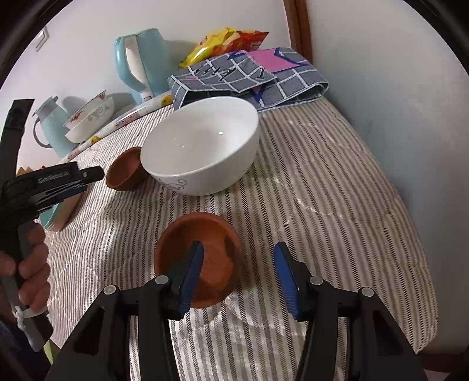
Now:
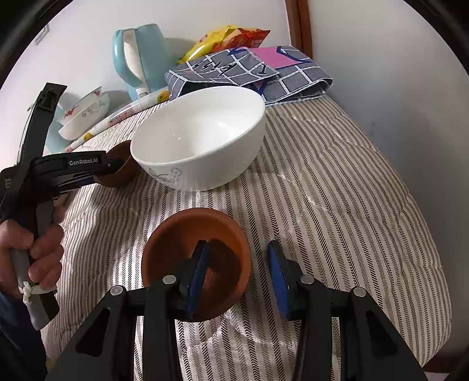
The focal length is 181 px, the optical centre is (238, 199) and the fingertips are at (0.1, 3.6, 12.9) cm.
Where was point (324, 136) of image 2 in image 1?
[317, 140]
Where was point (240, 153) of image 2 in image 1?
[237, 163]
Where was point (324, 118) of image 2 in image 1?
[319, 122]
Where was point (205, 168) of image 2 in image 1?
[206, 177]
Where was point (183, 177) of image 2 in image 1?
[188, 186]
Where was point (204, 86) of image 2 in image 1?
[205, 95]
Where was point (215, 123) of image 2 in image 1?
[215, 133]
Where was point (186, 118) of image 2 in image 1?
[189, 128]
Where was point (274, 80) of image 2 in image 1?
[272, 84]
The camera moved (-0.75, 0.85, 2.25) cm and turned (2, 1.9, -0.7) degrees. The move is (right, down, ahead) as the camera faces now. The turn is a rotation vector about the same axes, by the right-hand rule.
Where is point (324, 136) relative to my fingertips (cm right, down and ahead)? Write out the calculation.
In image 1: (317, 140)
Lens distortion: too large to triangulate
Depth by eye ~ 18.5 cm
Right of the camera ~ 10.1 cm
Down from the camera ~ -7.4 cm
Offset = (right, down, depth) - fingertips = (10.1, -7.4, 18.5) - (0.1, 3.6, 12.9) = (10.0, -11.0, 5.6) cm
If I closed now, would that point be between the fingertips? no
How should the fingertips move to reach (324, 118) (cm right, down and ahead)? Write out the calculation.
In image 1: (319, 122)
Lens distortion: too large to triangulate
Depth by eye ~ 20.7 cm
Right of the camera ~ 11.7 cm
Down from the camera ~ -11.0 cm
Offset = (right, down, depth) - fingertips = (11.7, -11.0, 20.7) - (0.1, 3.6, 12.9) = (11.6, -14.6, 7.8) cm
If I closed now, would that point be between the fingertips? no
